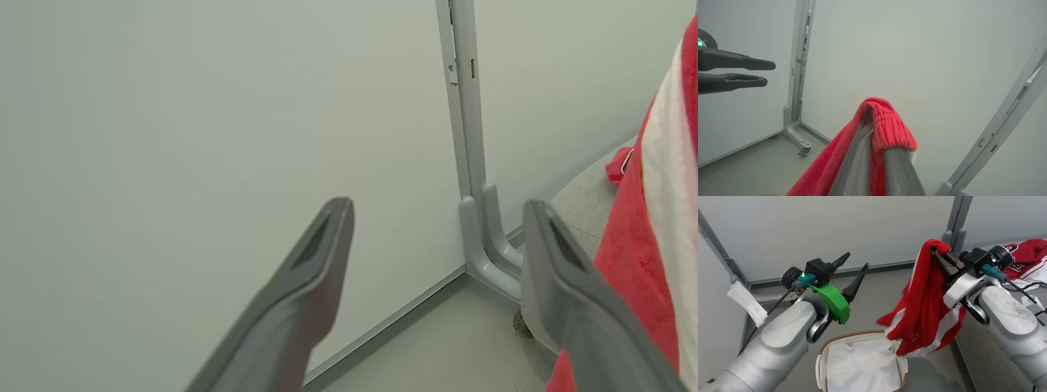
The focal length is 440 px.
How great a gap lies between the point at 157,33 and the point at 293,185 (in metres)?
0.254

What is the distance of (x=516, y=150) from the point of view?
0.900 m

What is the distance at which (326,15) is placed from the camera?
1.968ft

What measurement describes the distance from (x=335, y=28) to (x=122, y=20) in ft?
0.830

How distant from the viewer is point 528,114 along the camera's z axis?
88.6 centimetres

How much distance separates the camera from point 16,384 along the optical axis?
1.794ft

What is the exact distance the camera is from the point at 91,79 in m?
0.492

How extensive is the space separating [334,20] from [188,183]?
289 mm

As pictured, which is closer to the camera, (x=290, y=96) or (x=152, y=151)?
(x=152, y=151)

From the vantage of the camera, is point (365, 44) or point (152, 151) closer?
point (152, 151)

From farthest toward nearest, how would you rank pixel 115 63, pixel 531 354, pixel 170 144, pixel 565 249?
pixel 531 354 > pixel 170 144 > pixel 115 63 > pixel 565 249

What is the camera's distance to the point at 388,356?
84.3cm

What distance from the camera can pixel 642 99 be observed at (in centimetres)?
110.3

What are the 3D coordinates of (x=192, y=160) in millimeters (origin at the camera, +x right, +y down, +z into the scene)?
(-188, -44, 571)

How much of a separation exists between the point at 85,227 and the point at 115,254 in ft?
0.154

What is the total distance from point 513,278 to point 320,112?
20.37 inches

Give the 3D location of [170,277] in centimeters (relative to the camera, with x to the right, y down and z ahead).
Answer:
(-22.5, 10.5, 60.3)

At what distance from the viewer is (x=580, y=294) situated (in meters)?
0.073

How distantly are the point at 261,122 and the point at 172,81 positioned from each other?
116 mm

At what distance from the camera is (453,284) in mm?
971

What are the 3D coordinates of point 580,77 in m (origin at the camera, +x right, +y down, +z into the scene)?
(0.544, -0.282, 0.941)

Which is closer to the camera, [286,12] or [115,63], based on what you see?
[115,63]

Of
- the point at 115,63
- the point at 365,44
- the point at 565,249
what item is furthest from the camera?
the point at 365,44
